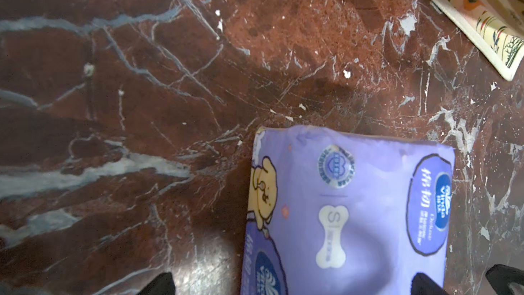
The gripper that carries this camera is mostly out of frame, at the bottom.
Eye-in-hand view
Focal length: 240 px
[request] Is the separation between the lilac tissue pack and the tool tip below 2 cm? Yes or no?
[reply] No
